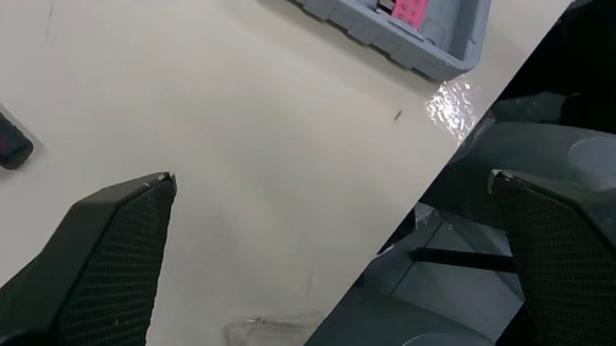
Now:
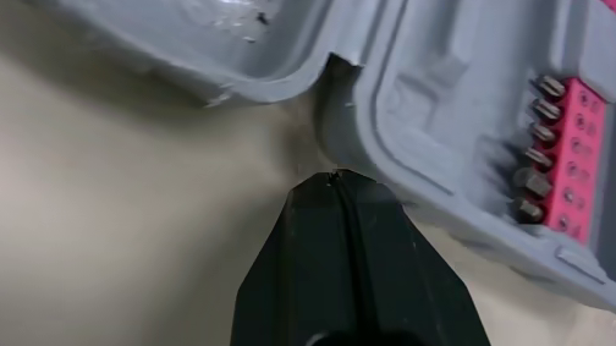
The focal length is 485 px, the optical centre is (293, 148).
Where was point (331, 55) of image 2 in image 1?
out of view
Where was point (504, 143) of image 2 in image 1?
out of view
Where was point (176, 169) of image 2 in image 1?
out of view
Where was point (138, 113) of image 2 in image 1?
out of view
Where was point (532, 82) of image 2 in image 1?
out of view
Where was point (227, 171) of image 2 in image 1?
out of view
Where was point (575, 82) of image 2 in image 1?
out of view
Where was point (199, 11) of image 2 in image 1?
out of view
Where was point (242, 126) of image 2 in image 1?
out of view
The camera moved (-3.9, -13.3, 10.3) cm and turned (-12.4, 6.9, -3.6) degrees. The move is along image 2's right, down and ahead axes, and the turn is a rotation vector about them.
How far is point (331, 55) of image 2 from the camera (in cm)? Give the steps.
Match in image 1: out of view, so can't triangulate
Estimated depth ~ 9.7 cm
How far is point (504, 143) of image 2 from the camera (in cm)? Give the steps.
Match in image 1: out of view, so can't triangulate
Estimated depth ~ 13.5 cm
